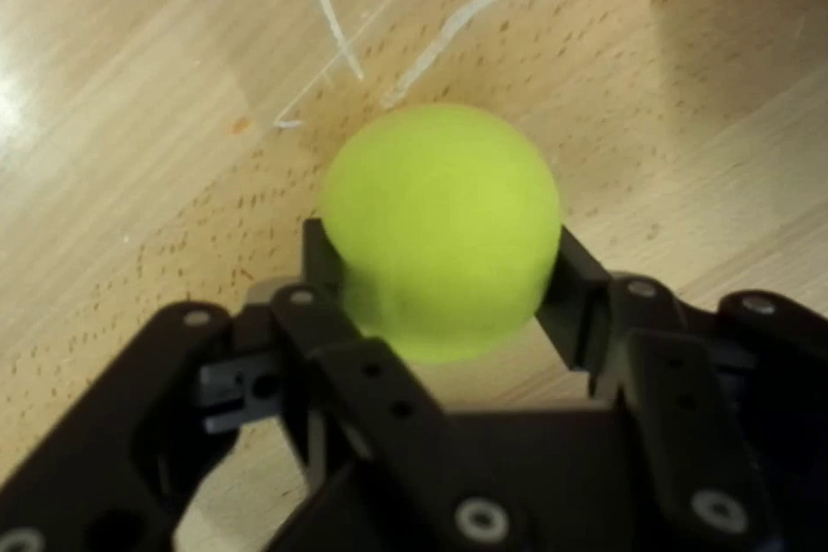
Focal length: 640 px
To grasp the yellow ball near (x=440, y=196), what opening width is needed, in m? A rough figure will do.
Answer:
0.05
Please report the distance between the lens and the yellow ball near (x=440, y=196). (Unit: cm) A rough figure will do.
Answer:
14
